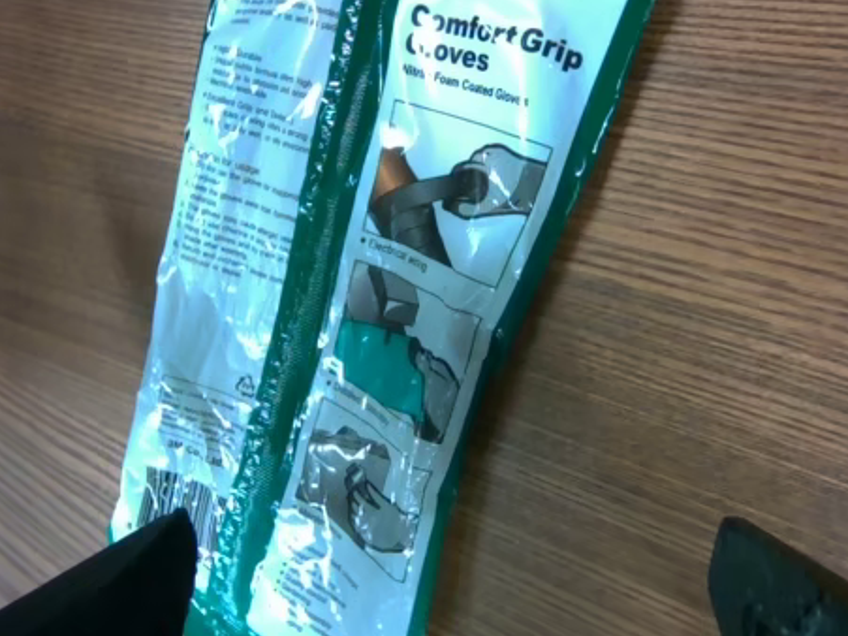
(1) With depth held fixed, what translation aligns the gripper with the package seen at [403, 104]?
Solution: 1.4 centimetres to the left; 5.6 centimetres up
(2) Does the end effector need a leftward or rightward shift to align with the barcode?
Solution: left
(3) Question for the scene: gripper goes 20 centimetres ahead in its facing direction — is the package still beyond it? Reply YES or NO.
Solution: NO
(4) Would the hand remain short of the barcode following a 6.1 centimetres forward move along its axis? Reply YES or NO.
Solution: YES
